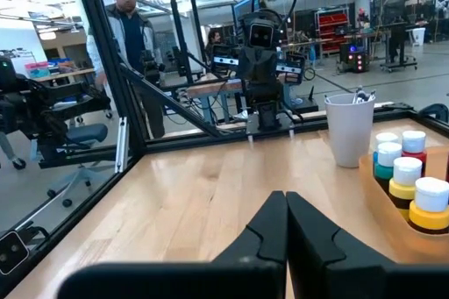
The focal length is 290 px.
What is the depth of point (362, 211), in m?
0.398
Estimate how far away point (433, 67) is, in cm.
514.2
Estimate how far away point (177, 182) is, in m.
0.575
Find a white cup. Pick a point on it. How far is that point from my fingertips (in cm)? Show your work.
Where the fingertips would meet: pixel (287, 204), depth ≈ 10.9 cm
White cup: pixel (350, 117), depth ≈ 48.2 cm
Forward = object depth − fingertip depth = 48.2 − 10.9 = 37.3 cm
Right of the fingertips ≈ 14.2 cm
Down from the fingertips ≈ -8.4 cm
Distance = √(forward² + right² + down²) = √(37.3² + 14.2² + (-8.4)²) = 40.8 cm
